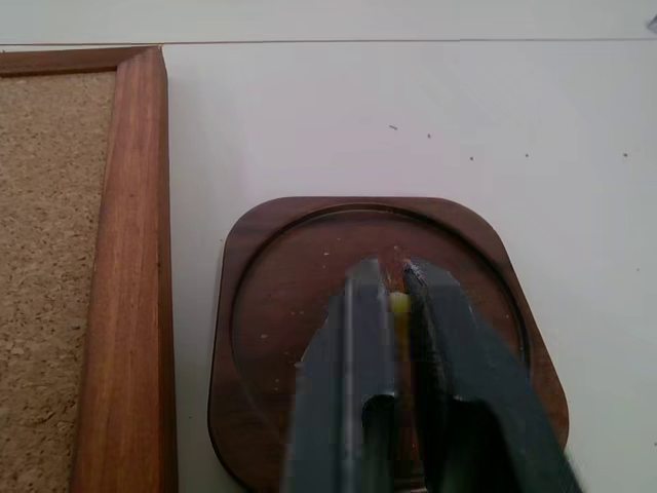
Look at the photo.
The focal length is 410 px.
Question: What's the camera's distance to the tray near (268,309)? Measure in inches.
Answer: 4.7

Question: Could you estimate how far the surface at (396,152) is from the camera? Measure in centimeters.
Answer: 18.4

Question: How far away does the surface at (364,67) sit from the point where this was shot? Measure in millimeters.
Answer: 228

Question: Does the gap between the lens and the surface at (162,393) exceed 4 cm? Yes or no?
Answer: Yes

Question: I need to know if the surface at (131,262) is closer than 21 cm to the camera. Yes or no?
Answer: Yes

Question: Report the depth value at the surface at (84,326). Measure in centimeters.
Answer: 10.9

